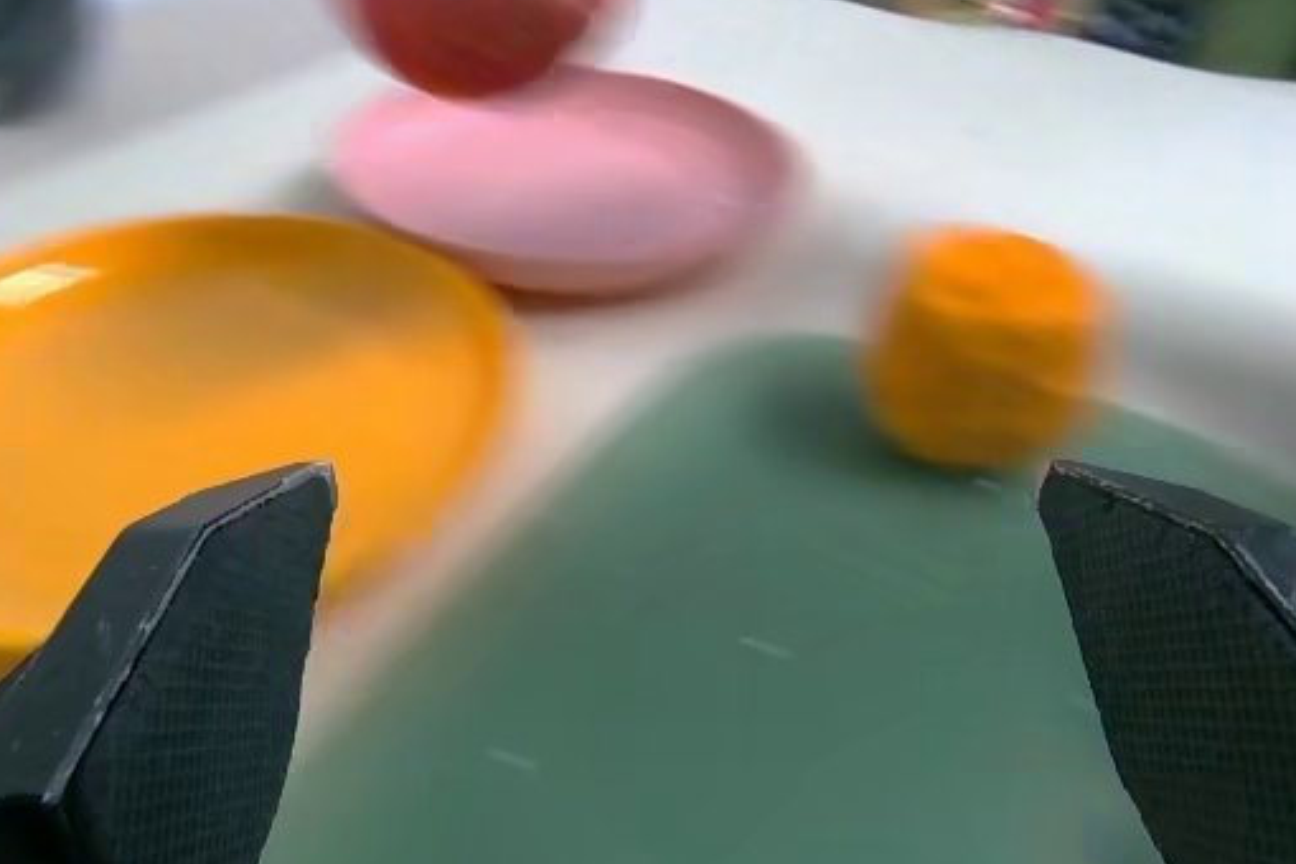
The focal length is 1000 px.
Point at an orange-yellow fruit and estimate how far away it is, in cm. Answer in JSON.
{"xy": [987, 357], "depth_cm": 25.1}
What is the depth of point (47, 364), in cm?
30.9
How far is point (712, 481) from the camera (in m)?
0.279
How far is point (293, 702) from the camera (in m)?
0.088
